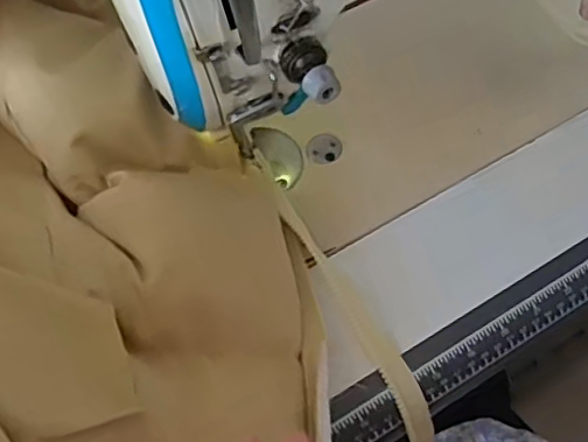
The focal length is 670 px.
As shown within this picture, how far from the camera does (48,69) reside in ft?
1.341

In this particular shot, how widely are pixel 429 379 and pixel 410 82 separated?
22.8 cm

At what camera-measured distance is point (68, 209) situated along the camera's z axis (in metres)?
0.408

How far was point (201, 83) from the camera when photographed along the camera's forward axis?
36.0 centimetres

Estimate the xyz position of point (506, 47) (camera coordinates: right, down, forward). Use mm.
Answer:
(167, -136, 515)

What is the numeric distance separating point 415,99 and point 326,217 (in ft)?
0.400

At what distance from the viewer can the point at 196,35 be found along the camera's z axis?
0.331m

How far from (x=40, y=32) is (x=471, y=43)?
292 millimetres

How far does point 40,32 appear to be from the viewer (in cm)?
42.4

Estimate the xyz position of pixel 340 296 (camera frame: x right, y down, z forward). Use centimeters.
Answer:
(2.9, 4.7, 40.9)

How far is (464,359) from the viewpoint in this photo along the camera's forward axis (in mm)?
397

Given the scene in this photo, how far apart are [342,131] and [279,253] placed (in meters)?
0.114

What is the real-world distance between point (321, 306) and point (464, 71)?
22.5cm

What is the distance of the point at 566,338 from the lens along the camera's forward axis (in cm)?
108.9

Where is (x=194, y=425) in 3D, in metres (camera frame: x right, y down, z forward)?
(-0.049, 0.104, 0.352)

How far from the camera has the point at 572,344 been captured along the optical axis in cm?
108.7

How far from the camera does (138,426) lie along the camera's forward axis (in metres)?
0.335
